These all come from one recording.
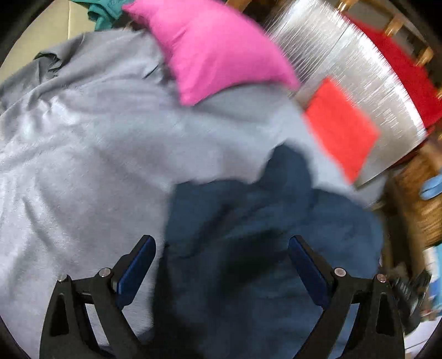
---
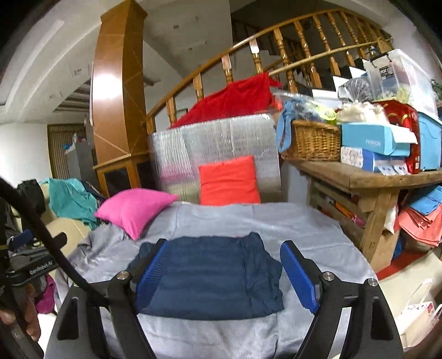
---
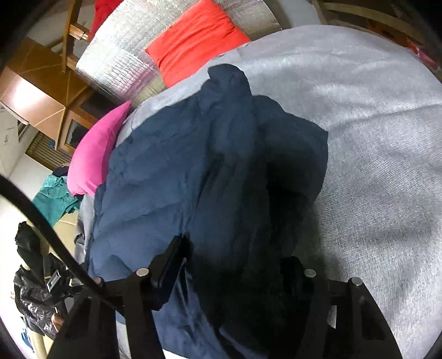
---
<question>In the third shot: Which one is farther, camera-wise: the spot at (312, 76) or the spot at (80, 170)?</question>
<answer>The spot at (80, 170).</answer>
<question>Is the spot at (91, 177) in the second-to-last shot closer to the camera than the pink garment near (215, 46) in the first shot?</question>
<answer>No.</answer>
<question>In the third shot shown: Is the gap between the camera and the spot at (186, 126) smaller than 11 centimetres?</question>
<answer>No.</answer>
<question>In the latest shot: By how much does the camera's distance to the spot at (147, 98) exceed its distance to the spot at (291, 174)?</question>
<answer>71 centimetres.</answer>
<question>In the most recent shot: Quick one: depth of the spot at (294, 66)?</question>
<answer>19 centimetres.</answer>
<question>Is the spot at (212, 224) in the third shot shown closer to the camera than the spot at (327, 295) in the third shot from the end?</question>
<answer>No.</answer>
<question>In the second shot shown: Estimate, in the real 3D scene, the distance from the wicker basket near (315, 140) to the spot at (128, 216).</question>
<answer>100 centimetres.</answer>
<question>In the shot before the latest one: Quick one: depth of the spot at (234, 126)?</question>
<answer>115 centimetres.</answer>
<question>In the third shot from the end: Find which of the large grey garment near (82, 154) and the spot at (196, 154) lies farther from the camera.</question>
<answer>The spot at (196, 154).</answer>
